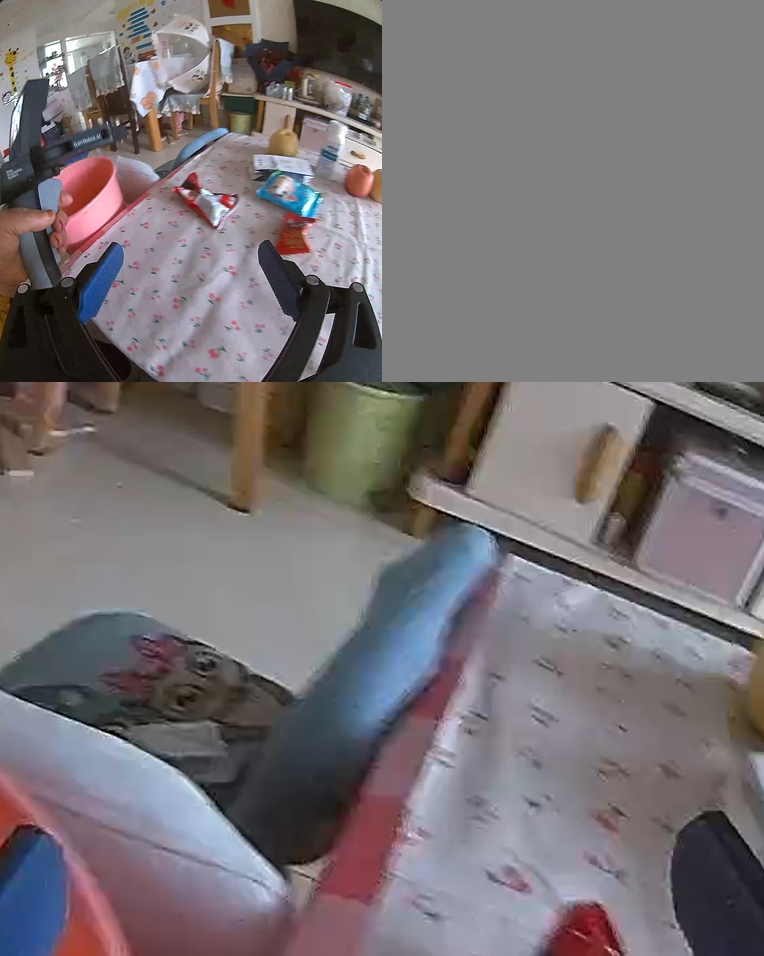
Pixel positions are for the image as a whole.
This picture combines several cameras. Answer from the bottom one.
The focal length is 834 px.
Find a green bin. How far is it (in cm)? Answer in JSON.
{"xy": [368, 431], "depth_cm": 151.1}
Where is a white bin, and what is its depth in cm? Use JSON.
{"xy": [123, 819], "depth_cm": 26.0}
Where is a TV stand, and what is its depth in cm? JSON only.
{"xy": [562, 446], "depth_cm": 138.5}
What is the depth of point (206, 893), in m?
0.256
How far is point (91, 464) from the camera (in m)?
1.473
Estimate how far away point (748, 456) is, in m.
1.353
